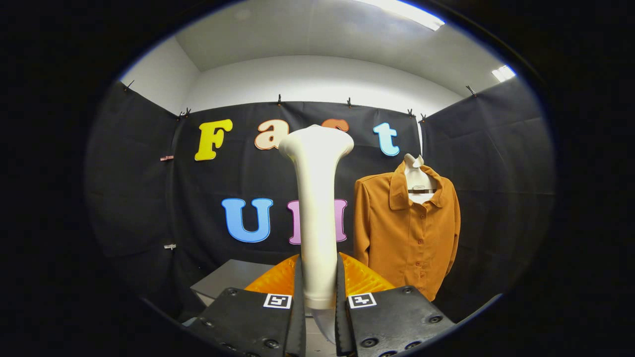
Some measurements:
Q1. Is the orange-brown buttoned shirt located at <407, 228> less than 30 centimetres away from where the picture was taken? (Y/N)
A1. N

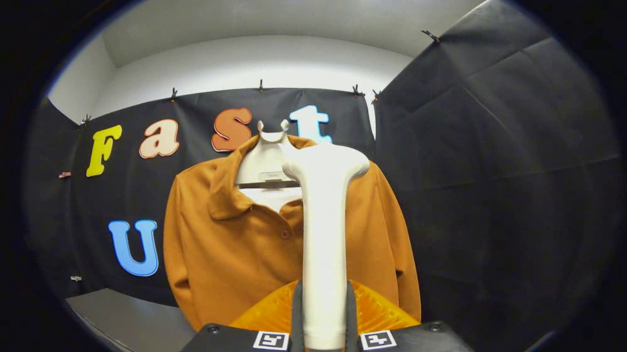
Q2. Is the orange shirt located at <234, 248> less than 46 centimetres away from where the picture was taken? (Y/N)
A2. Y

